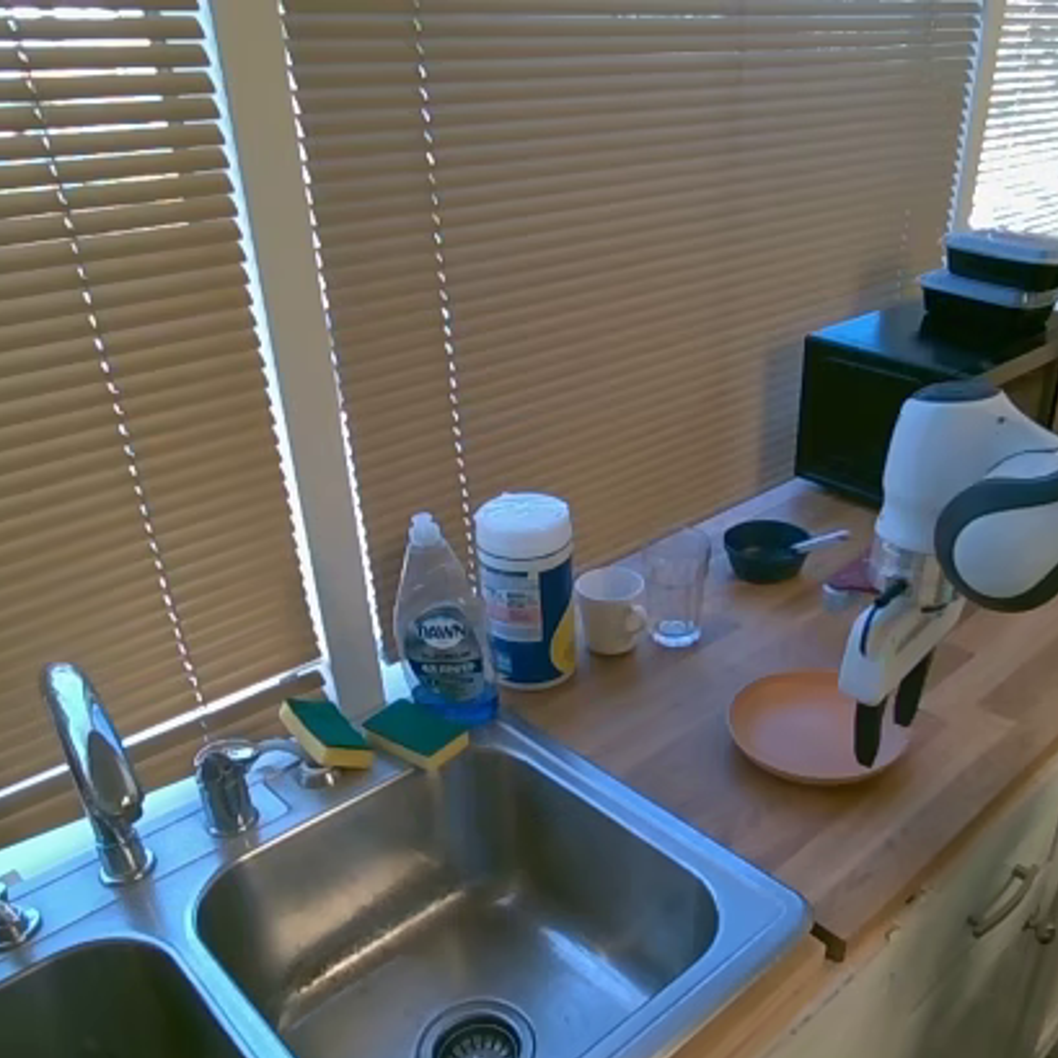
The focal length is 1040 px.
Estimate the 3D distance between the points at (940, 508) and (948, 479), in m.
0.025
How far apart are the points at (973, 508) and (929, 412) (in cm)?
11.3
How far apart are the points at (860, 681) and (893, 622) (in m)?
0.058
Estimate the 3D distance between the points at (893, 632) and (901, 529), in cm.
8.7
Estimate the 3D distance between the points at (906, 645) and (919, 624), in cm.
3.0
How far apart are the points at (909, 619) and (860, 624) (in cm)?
4.9
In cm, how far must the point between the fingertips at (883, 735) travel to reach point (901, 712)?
4.1
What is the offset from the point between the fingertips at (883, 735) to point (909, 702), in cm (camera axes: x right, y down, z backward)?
2.9, -3.2, -1.5
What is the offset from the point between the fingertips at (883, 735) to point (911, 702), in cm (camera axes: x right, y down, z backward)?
3.1, -3.2, -1.3
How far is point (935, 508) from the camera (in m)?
0.843
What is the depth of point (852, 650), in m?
0.877
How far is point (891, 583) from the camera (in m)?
0.886
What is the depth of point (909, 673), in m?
1.013
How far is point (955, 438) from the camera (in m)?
0.814
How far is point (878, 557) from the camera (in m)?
0.897
